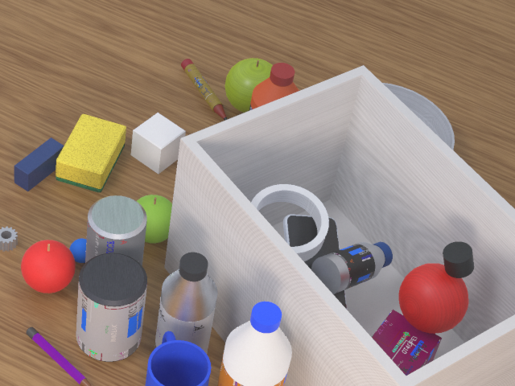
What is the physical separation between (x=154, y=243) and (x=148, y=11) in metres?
0.448

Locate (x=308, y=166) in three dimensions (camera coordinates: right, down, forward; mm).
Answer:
(63, -33, 1550)

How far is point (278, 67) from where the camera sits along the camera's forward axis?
1.581 meters

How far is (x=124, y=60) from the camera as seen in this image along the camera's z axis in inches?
69.92

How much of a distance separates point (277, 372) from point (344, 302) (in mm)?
201

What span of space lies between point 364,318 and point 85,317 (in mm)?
344

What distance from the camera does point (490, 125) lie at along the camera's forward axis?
5.861 feet

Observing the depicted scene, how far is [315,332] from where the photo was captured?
4.200ft

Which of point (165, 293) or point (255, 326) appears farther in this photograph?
point (165, 293)

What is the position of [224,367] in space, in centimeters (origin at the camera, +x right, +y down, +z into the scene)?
(-3.4, 18.0, 129.8)

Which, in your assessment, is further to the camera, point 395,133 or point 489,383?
point 395,133

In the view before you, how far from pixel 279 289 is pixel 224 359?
92mm

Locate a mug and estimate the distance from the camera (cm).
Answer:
[178,364], 135.6 cm

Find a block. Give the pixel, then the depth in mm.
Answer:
(37, 165), 1572 mm

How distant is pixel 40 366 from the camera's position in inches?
55.47

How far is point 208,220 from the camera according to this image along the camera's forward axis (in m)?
1.388

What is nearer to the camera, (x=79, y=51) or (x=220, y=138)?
(x=220, y=138)

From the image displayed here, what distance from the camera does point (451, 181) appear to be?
1.418m

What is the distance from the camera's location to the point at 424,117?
5.672 ft
